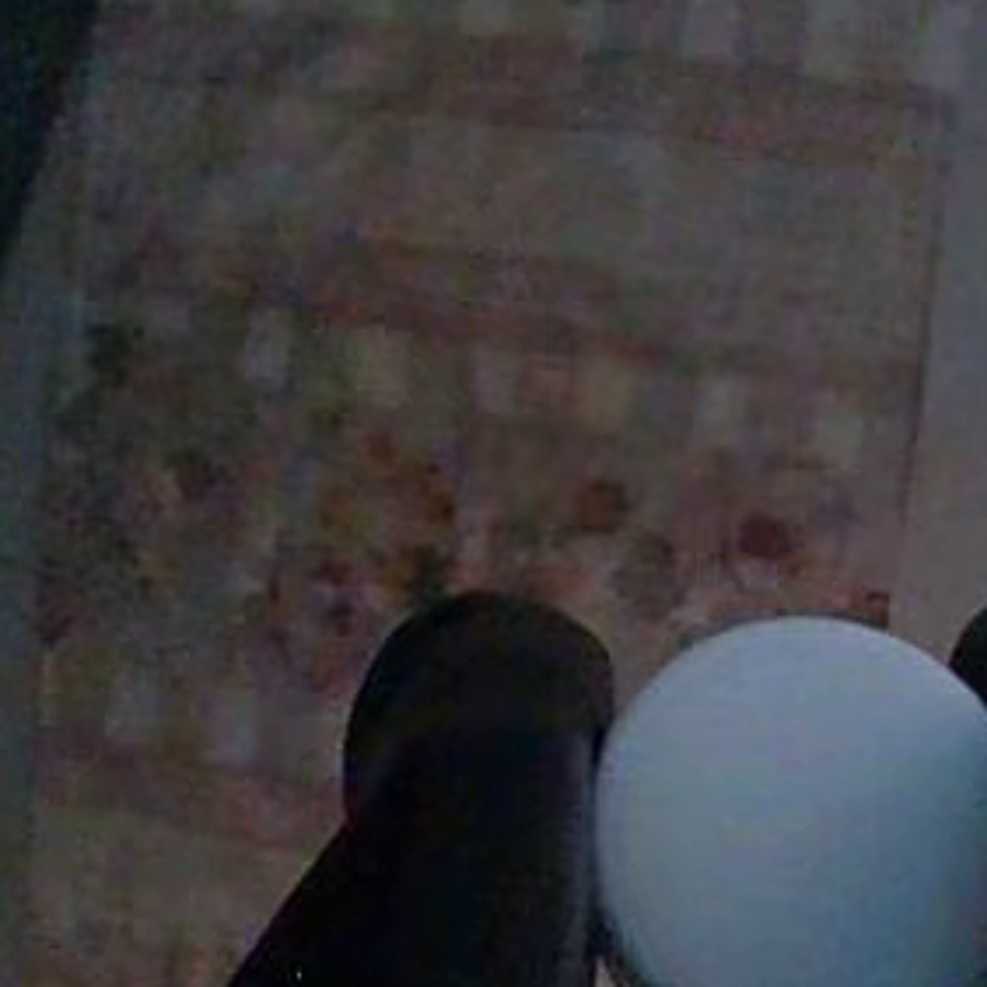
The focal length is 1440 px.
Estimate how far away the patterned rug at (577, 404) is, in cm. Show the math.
True size ≈ 40.2 cm
Edge pixels: (60, 372), (912, 425)
Apparent size = √((912 - 60)² + (425 - 372)²) = 854 px
Distance = focal length × true size / apparent size = 1440 × 40.2 / 854 = 67.8 cm
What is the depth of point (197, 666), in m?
0.689
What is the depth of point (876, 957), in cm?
7.9
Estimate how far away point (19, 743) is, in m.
0.706
